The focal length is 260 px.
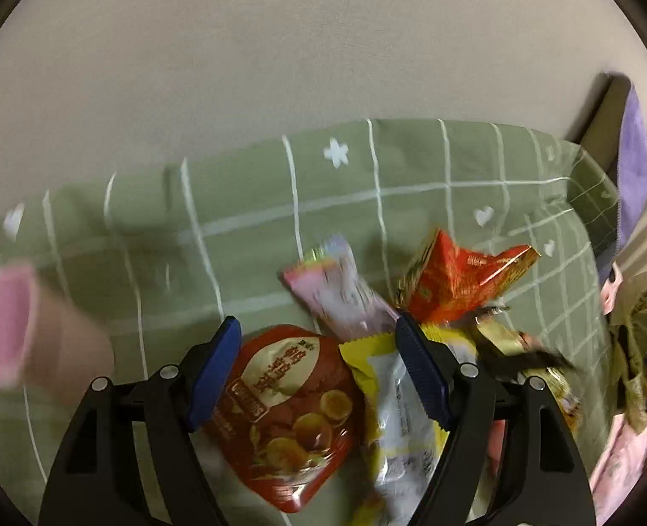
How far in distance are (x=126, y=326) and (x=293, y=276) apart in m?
0.097

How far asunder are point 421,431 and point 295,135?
0.141m

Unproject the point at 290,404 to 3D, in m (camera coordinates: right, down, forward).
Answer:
(-0.013, 0.057, 0.094)

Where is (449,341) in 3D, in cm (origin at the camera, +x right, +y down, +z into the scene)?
(6.1, 3.8, 11.1)

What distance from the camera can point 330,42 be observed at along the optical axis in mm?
81

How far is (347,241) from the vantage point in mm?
141

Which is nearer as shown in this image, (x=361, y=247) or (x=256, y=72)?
(x=256, y=72)

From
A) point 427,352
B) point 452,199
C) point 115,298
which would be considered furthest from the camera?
point 452,199

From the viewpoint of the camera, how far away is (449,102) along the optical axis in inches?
4.82

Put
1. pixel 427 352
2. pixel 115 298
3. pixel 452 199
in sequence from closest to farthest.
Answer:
pixel 427 352 < pixel 115 298 < pixel 452 199

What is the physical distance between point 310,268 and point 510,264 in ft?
0.350

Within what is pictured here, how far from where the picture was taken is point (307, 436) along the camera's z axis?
0.283 ft

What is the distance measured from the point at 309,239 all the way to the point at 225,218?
0.143ft

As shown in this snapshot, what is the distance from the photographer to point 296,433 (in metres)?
0.087

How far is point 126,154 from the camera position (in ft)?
0.288

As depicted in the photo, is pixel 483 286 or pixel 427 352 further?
pixel 483 286

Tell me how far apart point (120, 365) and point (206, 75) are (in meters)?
0.142

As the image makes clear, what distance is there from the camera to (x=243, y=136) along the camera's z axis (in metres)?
0.107

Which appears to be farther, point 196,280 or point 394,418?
point 196,280

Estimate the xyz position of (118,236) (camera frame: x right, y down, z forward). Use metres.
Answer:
(-0.099, -0.012, 0.097)

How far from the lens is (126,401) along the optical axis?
5.6 cm

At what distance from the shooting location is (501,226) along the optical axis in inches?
6.15

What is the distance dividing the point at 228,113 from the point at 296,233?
2.60 inches
